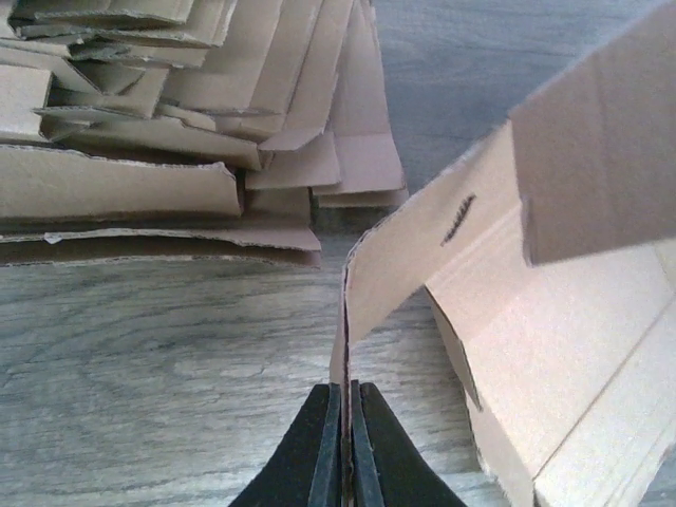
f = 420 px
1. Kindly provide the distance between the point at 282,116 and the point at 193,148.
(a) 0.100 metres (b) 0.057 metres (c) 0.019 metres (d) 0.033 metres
(b) 0.057 metres
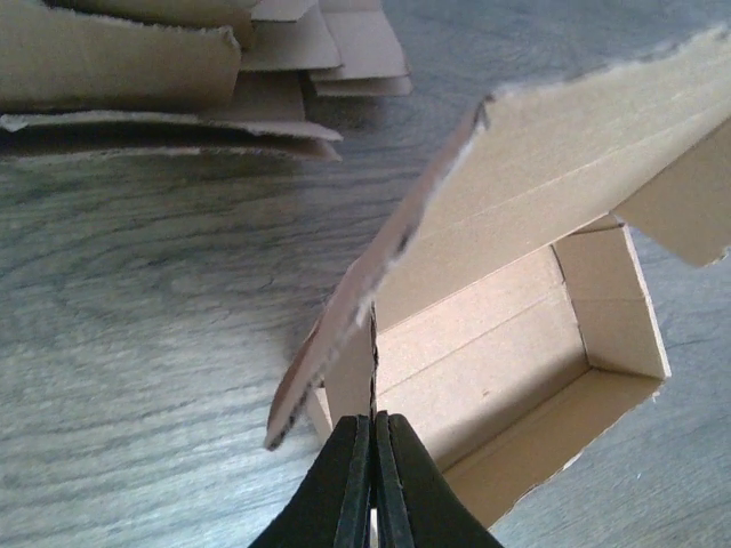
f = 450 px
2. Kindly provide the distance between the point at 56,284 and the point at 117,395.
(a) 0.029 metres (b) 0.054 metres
(b) 0.054 metres
